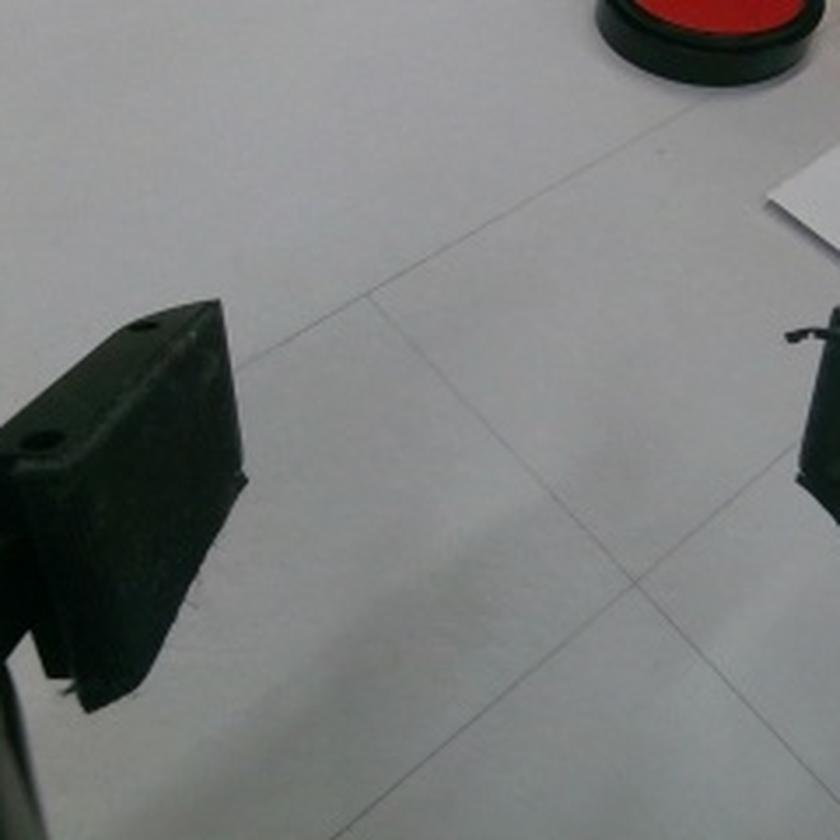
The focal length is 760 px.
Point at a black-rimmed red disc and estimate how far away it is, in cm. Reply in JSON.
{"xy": [705, 43], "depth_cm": 21.8}
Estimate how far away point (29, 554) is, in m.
0.070
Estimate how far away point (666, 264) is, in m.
0.190
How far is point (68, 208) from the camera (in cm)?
19.7
